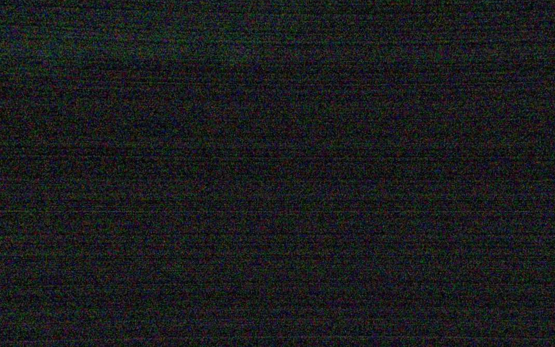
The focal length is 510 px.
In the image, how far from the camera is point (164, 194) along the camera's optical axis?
28136 millimetres

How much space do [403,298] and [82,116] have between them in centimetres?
3225

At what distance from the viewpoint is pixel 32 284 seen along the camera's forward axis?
1331 centimetres

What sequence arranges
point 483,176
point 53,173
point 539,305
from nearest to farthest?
point 539,305 < point 483,176 < point 53,173

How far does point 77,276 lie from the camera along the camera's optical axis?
15102 mm

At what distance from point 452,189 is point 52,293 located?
12.0 metres

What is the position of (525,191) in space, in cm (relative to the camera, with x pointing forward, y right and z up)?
(1728, 878, -57)

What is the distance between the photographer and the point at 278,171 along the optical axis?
2313 cm

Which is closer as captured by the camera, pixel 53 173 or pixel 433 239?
pixel 433 239

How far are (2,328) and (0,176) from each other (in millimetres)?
42338

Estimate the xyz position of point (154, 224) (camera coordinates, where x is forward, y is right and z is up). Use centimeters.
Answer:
(2555, -592, -243)

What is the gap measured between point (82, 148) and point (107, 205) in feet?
27.5

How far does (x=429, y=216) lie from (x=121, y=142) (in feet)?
77.5

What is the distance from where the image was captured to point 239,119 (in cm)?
3002

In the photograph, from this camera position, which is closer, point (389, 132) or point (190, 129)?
point (389, 132)

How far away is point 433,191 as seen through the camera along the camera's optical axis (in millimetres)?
17174

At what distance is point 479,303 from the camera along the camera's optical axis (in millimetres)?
9275

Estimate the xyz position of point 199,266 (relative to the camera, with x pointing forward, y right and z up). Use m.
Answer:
(17.67, -2.63, -3.08)

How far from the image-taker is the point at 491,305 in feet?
29.4

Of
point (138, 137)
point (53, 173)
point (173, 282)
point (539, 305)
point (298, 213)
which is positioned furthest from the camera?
point (53, 173)

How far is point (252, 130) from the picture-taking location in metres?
29.1

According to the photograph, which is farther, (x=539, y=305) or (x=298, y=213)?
(x=298, y=213)

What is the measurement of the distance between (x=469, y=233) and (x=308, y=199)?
7.19m
